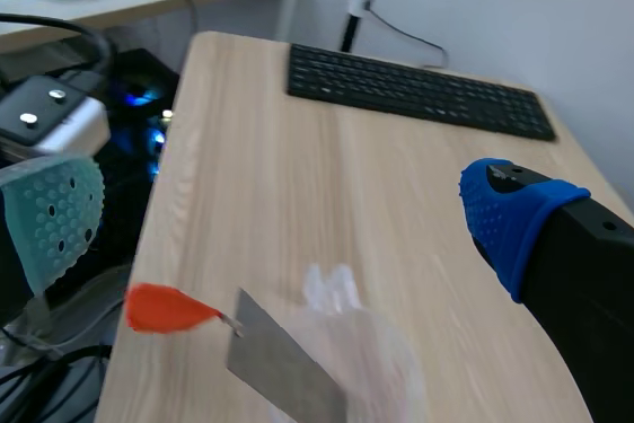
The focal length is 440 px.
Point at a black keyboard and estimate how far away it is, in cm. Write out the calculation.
Pixel: (417, 91)
Opposite edges: (289, 69), (547, 116)
Span in the image = sqrt((547 - 289)**2 + (116 - 69)**2) = 262 px
True span ~ 40.8 cm
Distance = focal length * true span / span in the image = 440 * 40.8 / 262 = 68.5 cm
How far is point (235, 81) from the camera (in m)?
0.59
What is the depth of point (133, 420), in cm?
28.4
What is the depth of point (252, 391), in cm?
31.3
